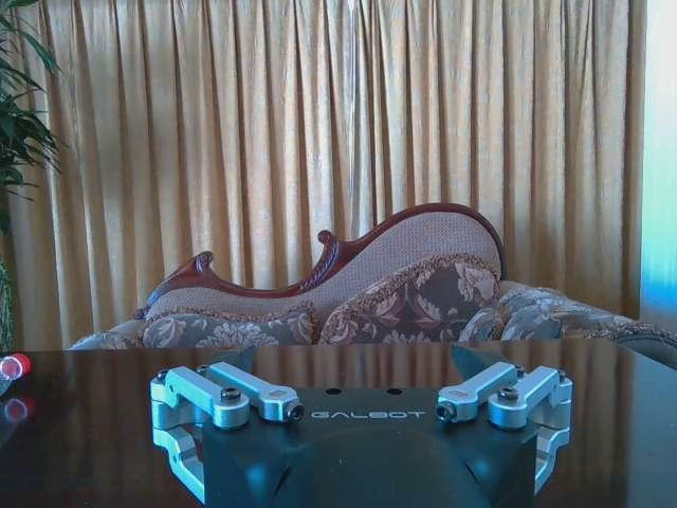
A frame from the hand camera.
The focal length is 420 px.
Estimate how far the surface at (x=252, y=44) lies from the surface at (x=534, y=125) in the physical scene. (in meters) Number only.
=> 1.68
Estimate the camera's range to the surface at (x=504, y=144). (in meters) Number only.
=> 2.37
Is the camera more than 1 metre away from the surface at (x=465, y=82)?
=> yes
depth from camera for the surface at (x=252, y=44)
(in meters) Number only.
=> 2.32
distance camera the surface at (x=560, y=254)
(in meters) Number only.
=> 2.39
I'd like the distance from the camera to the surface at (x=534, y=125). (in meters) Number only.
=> 2.37
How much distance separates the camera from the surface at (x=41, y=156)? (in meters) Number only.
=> 2.23
